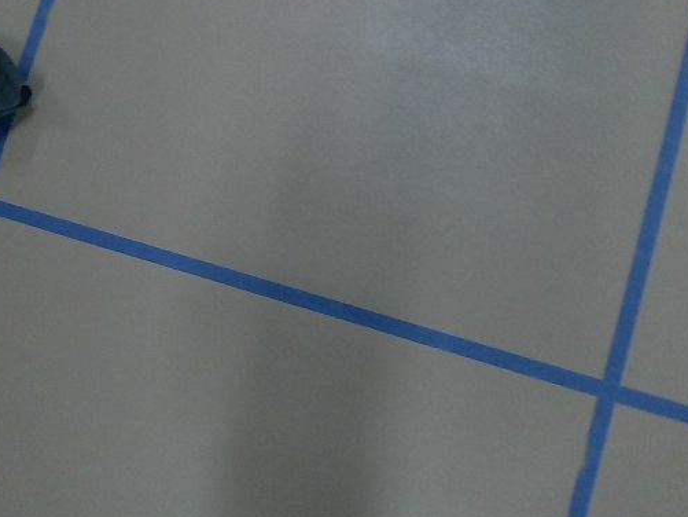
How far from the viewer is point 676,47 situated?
1.247ft

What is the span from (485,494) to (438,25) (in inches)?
10.93

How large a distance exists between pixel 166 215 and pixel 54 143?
0.295 feet

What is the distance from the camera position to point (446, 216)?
1.242 feet

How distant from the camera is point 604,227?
373mm

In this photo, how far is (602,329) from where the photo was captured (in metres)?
0.369

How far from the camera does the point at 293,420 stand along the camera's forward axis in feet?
1.229

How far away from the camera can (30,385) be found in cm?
38.5

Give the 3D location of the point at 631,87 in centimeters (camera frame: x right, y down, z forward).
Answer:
(16.8, -10.1, 37.9)

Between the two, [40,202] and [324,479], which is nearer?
[324,479]

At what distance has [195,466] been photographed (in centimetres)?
37.5

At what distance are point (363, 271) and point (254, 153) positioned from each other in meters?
0.099

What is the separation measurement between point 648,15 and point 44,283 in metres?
0.402

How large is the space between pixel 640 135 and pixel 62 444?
39.0 cm

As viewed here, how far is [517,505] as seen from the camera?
0.364 meters

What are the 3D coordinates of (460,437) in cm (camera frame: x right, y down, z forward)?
(6.6, 10.2, 36.9)

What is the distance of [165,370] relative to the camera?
0.381m

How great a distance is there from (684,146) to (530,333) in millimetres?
140

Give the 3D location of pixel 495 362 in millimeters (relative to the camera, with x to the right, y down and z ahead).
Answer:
(86, 59, 370)
